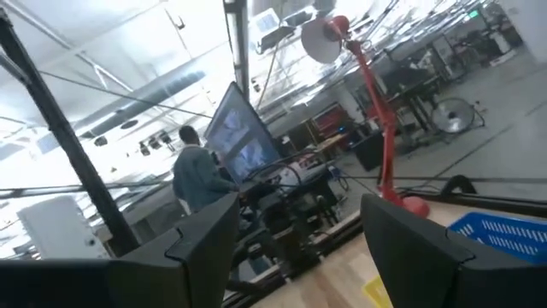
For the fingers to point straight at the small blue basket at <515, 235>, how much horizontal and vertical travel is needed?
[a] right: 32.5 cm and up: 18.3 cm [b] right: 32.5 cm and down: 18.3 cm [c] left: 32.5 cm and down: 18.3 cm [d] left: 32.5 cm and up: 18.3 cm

b

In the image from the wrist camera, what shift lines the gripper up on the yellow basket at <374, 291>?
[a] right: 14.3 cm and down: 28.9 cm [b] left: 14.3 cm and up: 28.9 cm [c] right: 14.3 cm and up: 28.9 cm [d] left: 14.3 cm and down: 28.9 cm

a

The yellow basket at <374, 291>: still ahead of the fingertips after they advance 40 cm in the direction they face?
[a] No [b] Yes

a

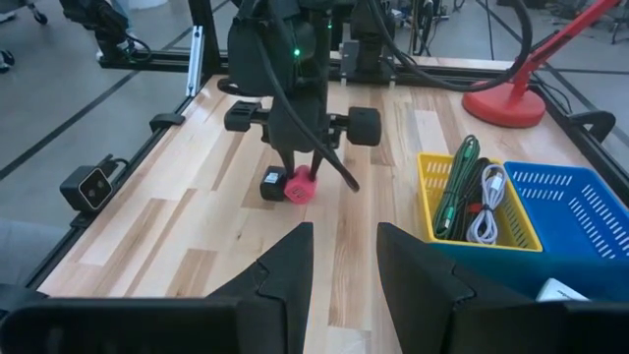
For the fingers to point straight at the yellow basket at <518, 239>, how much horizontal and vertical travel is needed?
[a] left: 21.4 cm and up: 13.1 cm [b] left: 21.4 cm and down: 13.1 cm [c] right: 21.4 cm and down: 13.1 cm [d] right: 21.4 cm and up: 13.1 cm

c

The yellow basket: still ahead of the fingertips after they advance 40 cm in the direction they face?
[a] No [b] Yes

a

